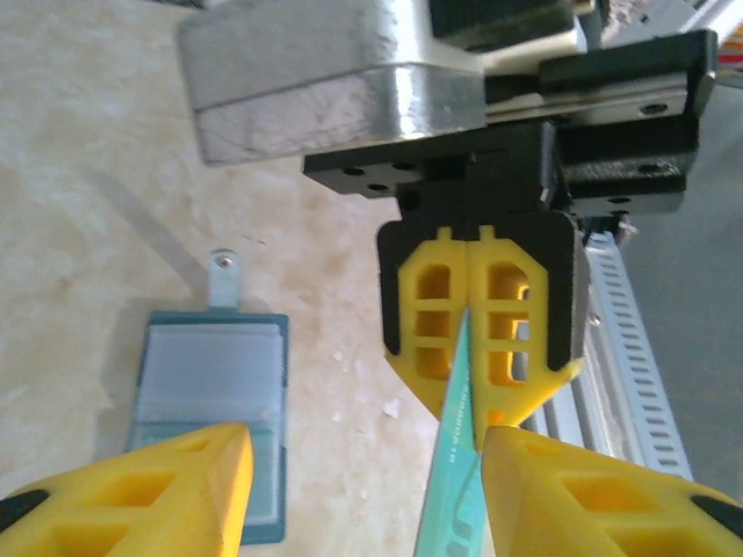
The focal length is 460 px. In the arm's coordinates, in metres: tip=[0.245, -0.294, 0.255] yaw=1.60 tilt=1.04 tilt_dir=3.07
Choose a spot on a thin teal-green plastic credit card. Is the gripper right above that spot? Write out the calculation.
Thin teal-green plastic credit card: pixel (455, 476)
Going straight down, the gripper lands at: (301, 534)
Gap right in the picture ≈ 0.026 m
Gap up in the picture ≈ -0.001 m
Picture right, in the arm's axes = (cos(yaw), sin(yaw)) = (cos(1.60), sin(1.60)) = (-0.029, 1.000)
Picture up, in the arm's axes = (-sin(yaw), cos(yaw)) = (-1.000, -0.029)
Move = gap right × picture right + gap up × picture up = 0.026 × (-0.029, 1.000) + (-0.001) × (-1.000, -0.029) = (0.000, 0.026) m
Target = tip + move = (0.245, -0.294) + (0.000, 0.026) = (0.245, -0.268) m
Distance to move = √(0.000² + 0.026²) = 0.026 m
Lined up (within 0.02 m)? 0.026 ≥ 0.02, so no
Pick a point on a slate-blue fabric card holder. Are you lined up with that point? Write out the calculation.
Slate-blue fabric card holder: pixel (210, 384)
Going straight down, the gripper lands at: (301, 534)
Gap right in the picture ≈ -0.071 m
Gap up in the picture ≈ 0.090 m
Picture right, in the arm's axes = (cos(yaw), sin(yaw)) = (cos(1.60), sin(1.60)) = (-0.029, 1.000)
Picture up, in the arm's axes = (-sin(yaw), cos(yaw)) = (-1.000, -0.029)
Move = gap right × picture right + gap up × picture up = -0.071 × (-0.029, 1.000) + 0.090 × (-1.000, -0.029) = (-0.088, -0.074) m
Target = tip + move = (0.245, -0.294) + (-0.088, -0.074) = (0.157, -0.368) m
Distance to move = √((-0.088)² + (-0.074)²) = 0.115 m
Lined up (within 0.02 m)? 0.115 ≥ 0.02, so no
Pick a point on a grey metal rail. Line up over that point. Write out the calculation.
Grey metal rail: pixel (615, 337)
Going straight down, the gripper lands at: (301, 534)
Gap right in the picture ≈ 0.272 m
Gap up in the picture ≈ 0.163 m
Picture right, in the arm's axes = (cos(yaw), sin(yaw)) = (cos(1.60), sin(1.60)) = (-0.029, 1.000)
Picture up, in the arm's axes = (-sin(yaw), cos(yaw)) = (-1.000, -0.029)
Move = gap right × picture right + gap up × picture up = 0.272 × (-0.029, 1.000) + 0.163 × (-1.000, -0.029) = (-0.171, 0.267) m
Target = tip + move = (0.245, -0.294) + (-0.171, 0.267) = (0.074, -0.027) m
Distance to move = √((-0.171)² + 0.267²) = 0.317 m
Lined up before the move (within 0.02 m)? 0.317 ≥ 0.02, so no
